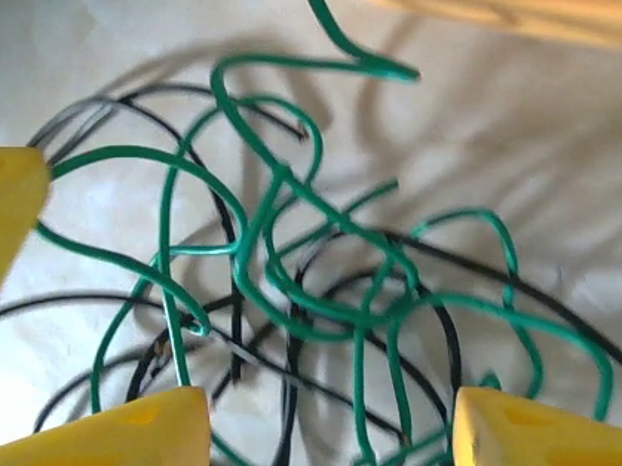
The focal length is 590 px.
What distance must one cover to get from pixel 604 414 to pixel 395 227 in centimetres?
7.4

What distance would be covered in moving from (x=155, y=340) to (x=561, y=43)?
15.9 centimetres

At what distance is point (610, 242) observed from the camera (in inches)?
5.98

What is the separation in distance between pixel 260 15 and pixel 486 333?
0.400ft

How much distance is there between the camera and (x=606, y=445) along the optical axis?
0.236 feet

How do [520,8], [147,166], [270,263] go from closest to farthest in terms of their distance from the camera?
[520,8] → [270,263] → [147,166]

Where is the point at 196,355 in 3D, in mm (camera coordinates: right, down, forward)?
(-38, 41, 199)

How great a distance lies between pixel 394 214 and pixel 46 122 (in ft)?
0.460

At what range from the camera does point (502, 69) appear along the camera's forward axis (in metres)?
0.161

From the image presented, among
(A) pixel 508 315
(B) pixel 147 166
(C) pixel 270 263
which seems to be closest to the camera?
(A) pixel 508 315

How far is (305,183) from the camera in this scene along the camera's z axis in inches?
7.13

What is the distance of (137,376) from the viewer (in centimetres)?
20.6

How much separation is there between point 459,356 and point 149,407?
0.103 metres

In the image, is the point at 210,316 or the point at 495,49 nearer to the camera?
the point at 495,49

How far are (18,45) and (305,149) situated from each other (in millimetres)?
131

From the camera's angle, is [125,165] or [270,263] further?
[125,165]

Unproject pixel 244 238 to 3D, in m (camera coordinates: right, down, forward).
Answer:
(-0.021, 0.001, 0.184)

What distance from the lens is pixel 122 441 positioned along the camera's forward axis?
2.94 inches

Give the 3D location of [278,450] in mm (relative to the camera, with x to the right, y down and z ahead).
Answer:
(-10, 67, 185)

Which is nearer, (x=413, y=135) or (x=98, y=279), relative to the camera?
(x=413, y=135)

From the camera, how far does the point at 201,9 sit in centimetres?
19.7

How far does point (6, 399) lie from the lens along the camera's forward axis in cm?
23.2

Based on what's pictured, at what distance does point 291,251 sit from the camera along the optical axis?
186mm
